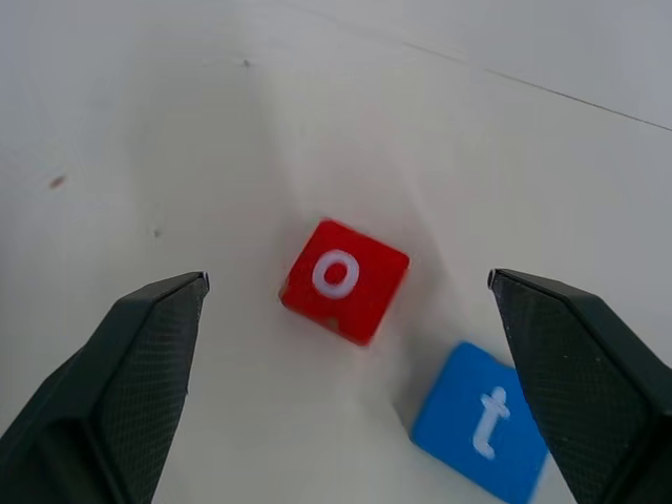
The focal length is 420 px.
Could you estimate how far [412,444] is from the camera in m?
0.124

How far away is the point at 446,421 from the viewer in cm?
11.8

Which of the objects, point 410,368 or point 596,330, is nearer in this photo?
point 596,330

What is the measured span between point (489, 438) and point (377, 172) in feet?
0.332

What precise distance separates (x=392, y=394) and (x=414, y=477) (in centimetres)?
2.4

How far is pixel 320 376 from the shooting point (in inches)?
5.30

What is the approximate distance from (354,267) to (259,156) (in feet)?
0.236

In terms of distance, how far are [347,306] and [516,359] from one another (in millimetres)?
53

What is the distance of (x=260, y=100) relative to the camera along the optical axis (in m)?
0.187

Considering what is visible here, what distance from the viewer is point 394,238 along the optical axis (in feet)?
0.498

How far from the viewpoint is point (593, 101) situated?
17.3 centimetres

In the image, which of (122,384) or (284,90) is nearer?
(122,384)

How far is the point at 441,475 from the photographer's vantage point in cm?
11.8

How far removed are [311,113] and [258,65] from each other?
0.040 m

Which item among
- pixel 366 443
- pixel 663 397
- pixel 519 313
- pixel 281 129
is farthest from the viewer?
pixel 281 129

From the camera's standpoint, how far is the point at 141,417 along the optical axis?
0.067 metres

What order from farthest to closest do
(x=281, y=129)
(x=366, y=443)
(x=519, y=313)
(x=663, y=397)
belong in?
(x=281, y=129) > (x=366, y=443) > (x=519, y=313) > (x=663, y=397)

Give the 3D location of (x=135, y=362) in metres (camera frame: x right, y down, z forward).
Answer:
(-0.031, 0.018, 0.065)

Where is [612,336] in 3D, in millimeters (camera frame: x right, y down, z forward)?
(45, 14, 66)

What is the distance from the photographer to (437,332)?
137mm

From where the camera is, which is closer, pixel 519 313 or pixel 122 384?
pixel 122 384

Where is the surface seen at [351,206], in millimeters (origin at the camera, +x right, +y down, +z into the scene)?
(8, -17, 160)
